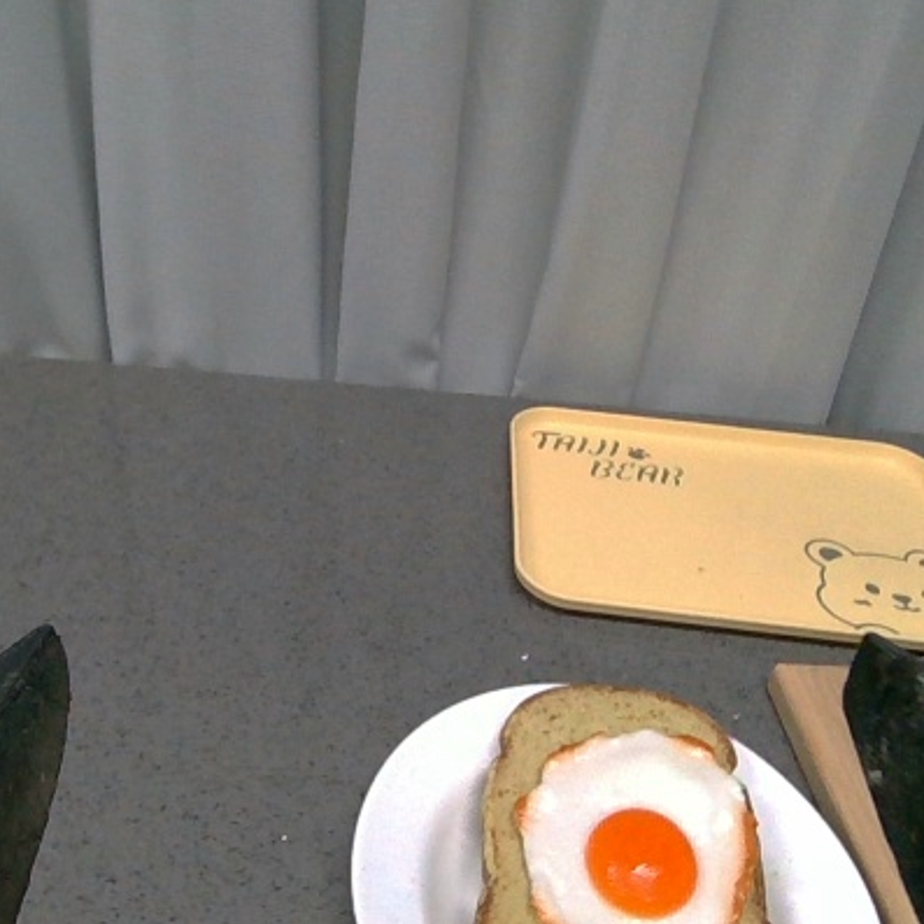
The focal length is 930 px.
For the fingertips to be even with the plate seen at (415, 862), the arm must advance 0.163 metres.
In the wrist view, the vertical jog that puts the tool tip in line with the plate seen at (415, 862) is 0.241 metres down.
